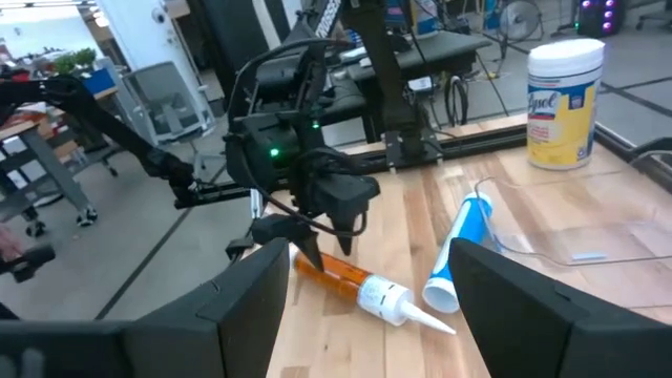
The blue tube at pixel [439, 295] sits 14.1 in from the gripper's fingertips.
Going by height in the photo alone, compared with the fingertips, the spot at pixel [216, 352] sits lower.
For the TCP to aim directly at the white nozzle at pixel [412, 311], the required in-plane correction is 3.2 in to the right and 9.1 in down.
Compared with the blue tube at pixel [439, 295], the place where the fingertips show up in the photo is higher.
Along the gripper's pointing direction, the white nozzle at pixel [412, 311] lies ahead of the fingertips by 9.6 in.
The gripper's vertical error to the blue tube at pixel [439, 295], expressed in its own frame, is 8.6 in down.
